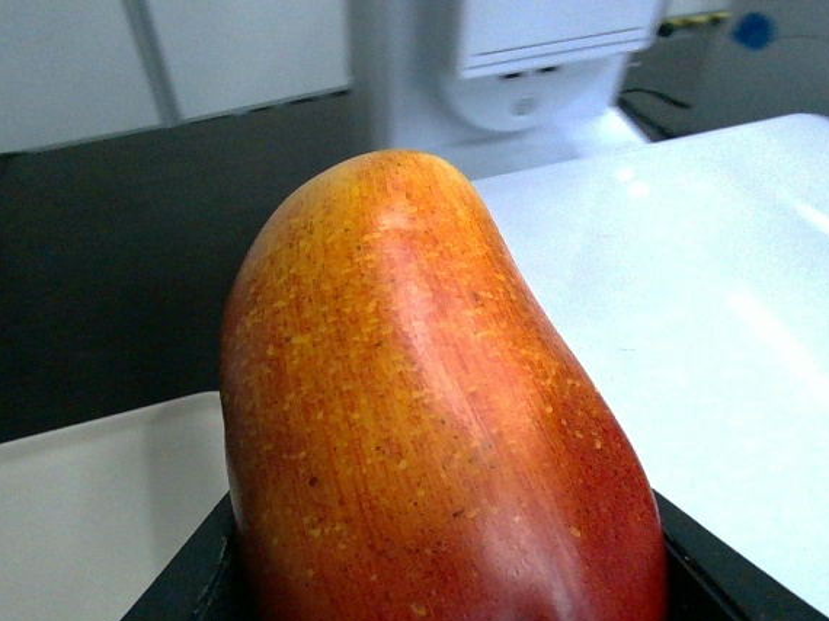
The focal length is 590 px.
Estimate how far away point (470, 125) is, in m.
0.38
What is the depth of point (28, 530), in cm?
29.4
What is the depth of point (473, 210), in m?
0.09
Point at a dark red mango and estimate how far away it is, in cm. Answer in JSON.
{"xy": [429, 466], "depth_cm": 6.6}
